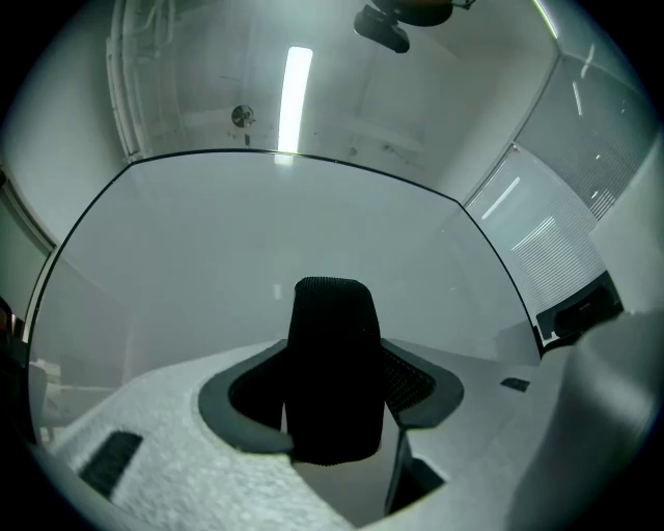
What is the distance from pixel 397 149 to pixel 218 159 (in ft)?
8.534

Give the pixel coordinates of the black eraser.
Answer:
(333,363)

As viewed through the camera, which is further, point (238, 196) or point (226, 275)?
point (238, 196)

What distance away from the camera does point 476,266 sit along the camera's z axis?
0.293 metres

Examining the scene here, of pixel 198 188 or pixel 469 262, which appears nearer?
pixel 198 188

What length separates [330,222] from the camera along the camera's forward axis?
0.736ft

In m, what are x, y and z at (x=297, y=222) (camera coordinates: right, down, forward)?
(-0.047, -0.058, 0.206)

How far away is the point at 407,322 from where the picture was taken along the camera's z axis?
16.5 cm

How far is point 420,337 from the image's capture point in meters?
0.158

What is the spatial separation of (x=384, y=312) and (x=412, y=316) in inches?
1.57

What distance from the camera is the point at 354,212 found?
0.841 ft

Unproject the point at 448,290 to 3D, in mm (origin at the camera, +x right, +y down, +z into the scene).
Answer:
(186, 42, 215)

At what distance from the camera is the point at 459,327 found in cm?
18.1

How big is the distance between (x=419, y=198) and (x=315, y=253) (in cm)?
38.0

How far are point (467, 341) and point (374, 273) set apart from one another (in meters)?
0.175

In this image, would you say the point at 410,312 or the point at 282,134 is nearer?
the point at 410,312

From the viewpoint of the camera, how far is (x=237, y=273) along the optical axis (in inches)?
5.70

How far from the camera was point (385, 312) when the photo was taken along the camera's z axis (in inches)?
6.49
